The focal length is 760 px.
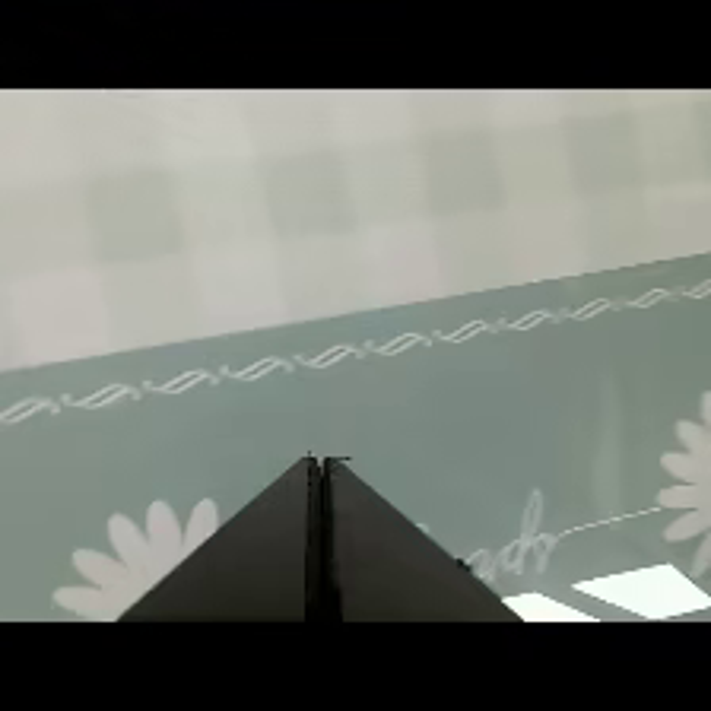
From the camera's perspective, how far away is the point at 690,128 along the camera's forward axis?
0.40 metres

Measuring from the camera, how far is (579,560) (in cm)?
40.2

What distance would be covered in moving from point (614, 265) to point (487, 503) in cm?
13.9

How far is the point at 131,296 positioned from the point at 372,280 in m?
0.11

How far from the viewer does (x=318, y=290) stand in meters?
0.35

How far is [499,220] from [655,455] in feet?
0.50

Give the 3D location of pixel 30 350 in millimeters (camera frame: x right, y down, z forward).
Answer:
(-128, -7, 325)

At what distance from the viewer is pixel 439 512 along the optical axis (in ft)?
1.25

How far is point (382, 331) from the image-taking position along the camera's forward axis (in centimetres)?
36.4

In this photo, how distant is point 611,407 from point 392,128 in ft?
0.60

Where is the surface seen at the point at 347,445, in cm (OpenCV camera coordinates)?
(0.8, 3.7, 36.5)

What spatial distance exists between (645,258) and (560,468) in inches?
4.65

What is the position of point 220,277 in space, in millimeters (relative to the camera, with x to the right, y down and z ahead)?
(-49, -41, 343)

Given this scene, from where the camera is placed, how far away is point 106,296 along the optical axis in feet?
1.09

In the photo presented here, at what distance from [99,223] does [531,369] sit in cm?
21.8

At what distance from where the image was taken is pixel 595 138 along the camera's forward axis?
38.3 cm

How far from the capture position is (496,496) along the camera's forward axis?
1.269 feet

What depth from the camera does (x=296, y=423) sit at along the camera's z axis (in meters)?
0.36
